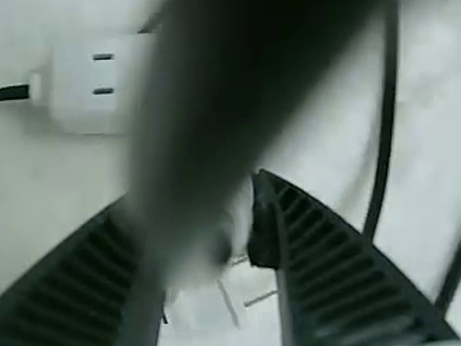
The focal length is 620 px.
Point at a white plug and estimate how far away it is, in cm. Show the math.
Position in the image: (88, 84)
Edges: (90, 40), (90, 134)
Apparent span = 134 - 40 = 94 px
Physical span ≈ 3.2 cm
Distance = focal length × physical span / apparent span = 620 × 3.2 / 94 = 21.1 cm
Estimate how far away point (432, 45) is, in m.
0.23
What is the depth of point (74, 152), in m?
0.21
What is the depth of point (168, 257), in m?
0.12
